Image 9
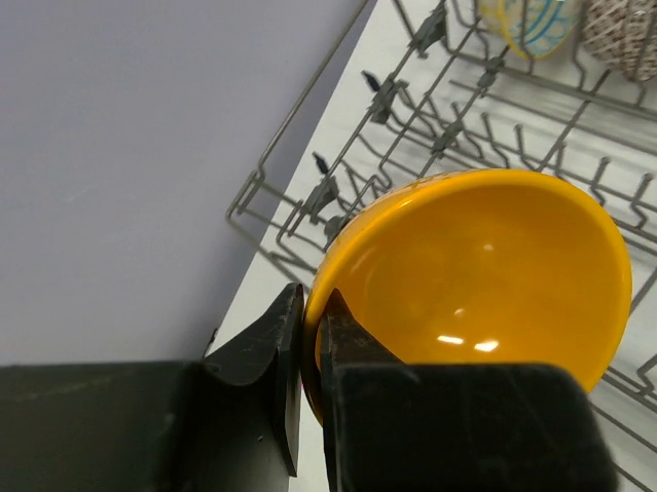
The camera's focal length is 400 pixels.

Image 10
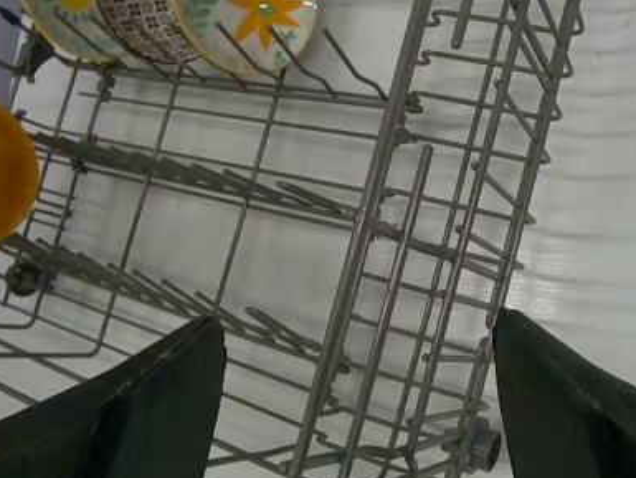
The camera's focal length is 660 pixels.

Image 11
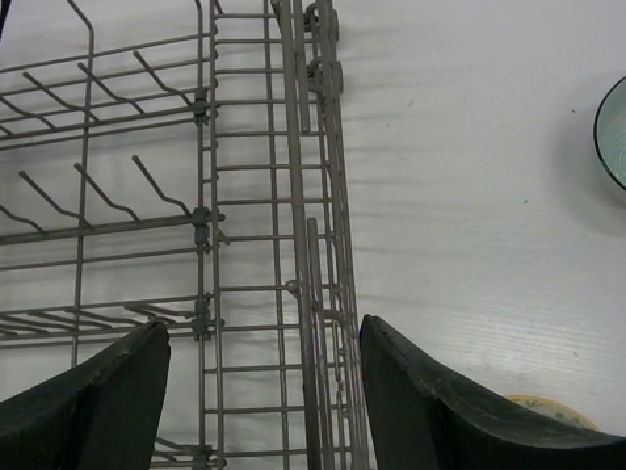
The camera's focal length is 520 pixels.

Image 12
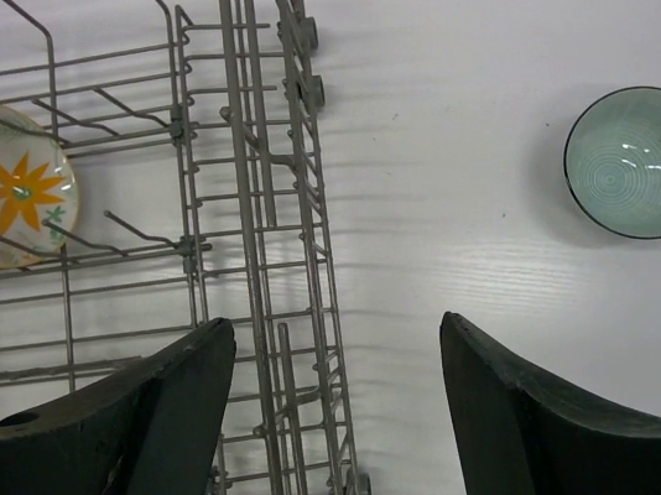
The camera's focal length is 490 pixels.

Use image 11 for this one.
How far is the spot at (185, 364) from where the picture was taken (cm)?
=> 39.9 centimetres
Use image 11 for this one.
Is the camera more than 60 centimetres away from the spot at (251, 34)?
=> no
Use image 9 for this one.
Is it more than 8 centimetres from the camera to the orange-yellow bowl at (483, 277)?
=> yes
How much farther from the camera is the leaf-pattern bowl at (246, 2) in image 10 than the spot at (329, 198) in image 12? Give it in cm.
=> 8.8 centimetres
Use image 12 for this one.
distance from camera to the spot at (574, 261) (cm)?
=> 39.3 centimetres
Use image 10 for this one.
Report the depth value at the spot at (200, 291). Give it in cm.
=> 53.6 centimetres
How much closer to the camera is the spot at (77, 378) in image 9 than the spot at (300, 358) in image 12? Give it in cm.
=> 37.5 centimetres
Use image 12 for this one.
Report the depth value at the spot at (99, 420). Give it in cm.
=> 7.7 centimetres
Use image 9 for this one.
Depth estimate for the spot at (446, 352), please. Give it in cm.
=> 17.0 centimetres
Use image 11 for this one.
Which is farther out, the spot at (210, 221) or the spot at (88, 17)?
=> the spot at (88, 17)
